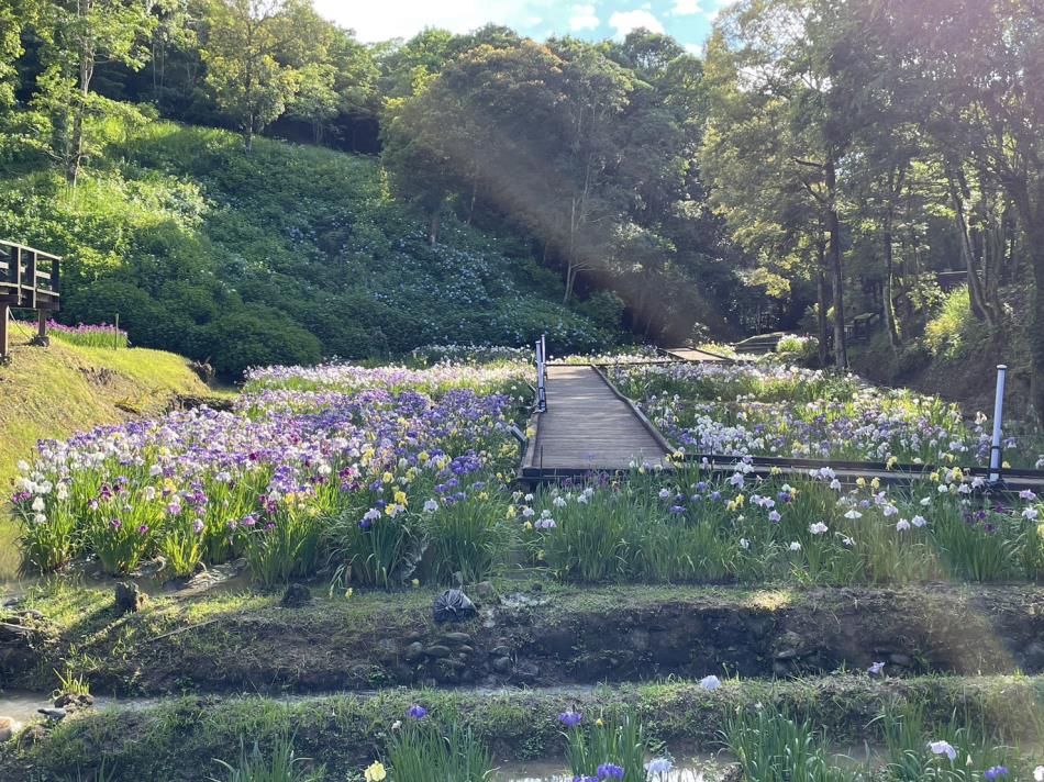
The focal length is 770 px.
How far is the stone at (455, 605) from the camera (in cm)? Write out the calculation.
Edges: (433, 609), (477, 609)
Real size ~ 23.9 cm
Size in pixels = 477 - 433 = 44 px
Distance from the camera = focal length * real size / size in pixels = 770 * 23.9 / 44 = 418.2 cm
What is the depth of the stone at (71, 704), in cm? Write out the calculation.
Edges: (53, 703), (94, 703)
Real size ~ 19.1 cm
Size in pixels = 94 - 53 = 41 px
Distance from the camera = focal length * real size / size in pixels = 770 * 19.1 / 41 = 358.7 cm
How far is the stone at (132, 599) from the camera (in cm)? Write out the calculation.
Edges: (129, 581), (129, 613)
Real size ~ 18.3 cm
Size in pixels = 613 - 581 = 32 px
Distance from the camera = focal length * real size / size in pixels = 770 * 18.3 / 32 = 440.3 cm
